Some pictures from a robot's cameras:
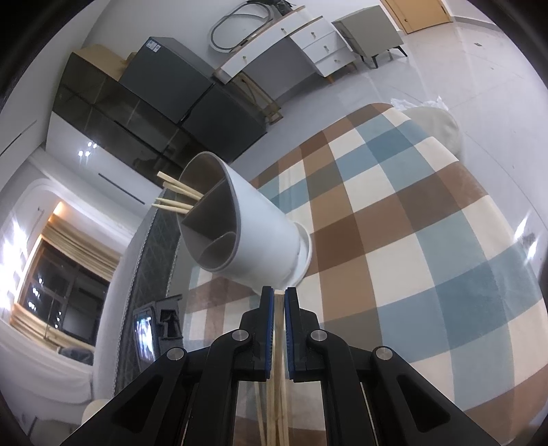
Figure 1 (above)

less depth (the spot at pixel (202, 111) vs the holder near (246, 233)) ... the holder near (246, 233)
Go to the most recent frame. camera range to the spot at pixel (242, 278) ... 23.1cm
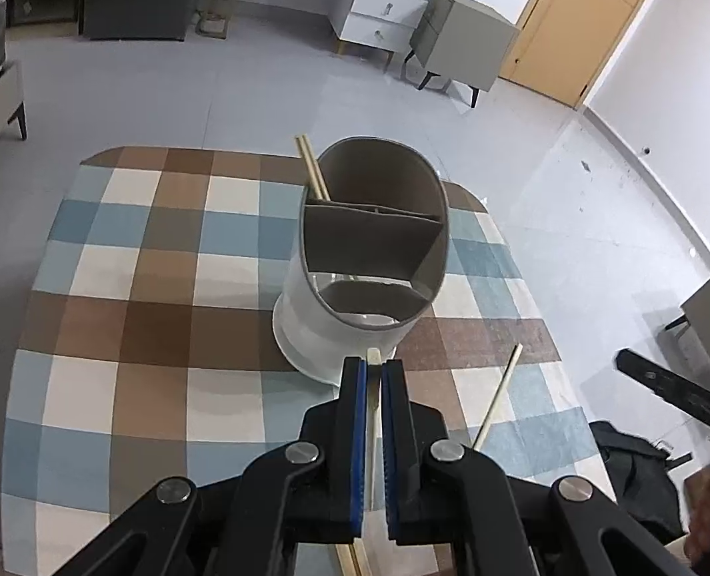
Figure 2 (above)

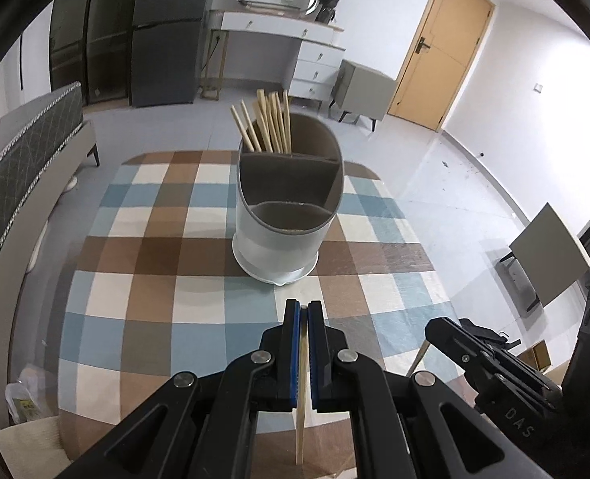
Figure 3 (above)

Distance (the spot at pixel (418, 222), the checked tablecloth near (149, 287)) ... 115.2cm
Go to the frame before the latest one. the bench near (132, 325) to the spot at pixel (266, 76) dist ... 137.6cm
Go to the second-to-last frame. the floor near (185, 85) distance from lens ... 121.6cm
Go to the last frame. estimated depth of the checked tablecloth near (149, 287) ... 26.6cm
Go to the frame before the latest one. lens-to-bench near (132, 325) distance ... 32.5cm
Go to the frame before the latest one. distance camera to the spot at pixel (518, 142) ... 175.1cm
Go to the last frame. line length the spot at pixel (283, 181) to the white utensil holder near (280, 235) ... 6.6cm
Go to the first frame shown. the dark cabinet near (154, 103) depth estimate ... 125.9cm
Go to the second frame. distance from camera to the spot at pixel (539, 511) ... 6.5cm
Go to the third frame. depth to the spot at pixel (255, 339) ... 25.8cm
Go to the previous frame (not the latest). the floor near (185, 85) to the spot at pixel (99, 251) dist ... 113.6cm
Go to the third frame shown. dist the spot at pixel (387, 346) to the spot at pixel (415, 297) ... 10.4cm
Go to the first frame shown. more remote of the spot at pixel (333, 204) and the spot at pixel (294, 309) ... the spot at pixel (333, 204)
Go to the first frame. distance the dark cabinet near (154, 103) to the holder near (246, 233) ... 184.2cm
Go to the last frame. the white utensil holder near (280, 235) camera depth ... 23.4cm
